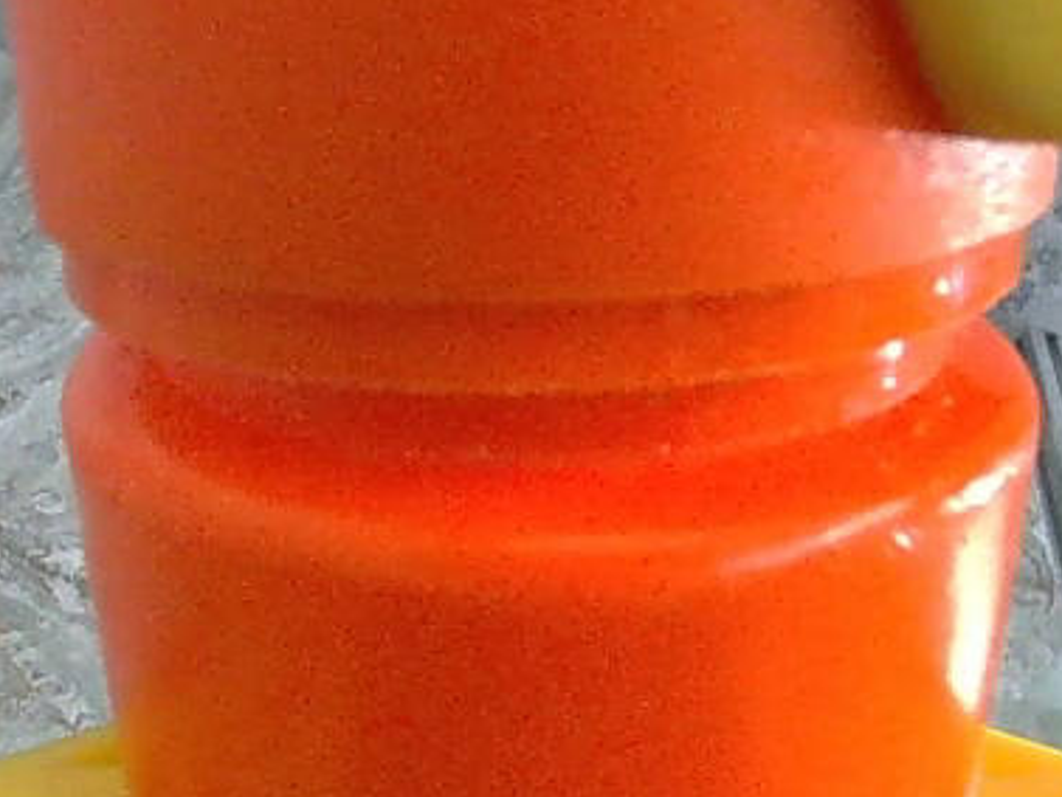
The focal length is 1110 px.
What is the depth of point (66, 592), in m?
0.39
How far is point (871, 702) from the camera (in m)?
0.05
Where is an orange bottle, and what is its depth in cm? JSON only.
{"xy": [553, 418], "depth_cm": 4.6}
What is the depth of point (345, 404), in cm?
4.7
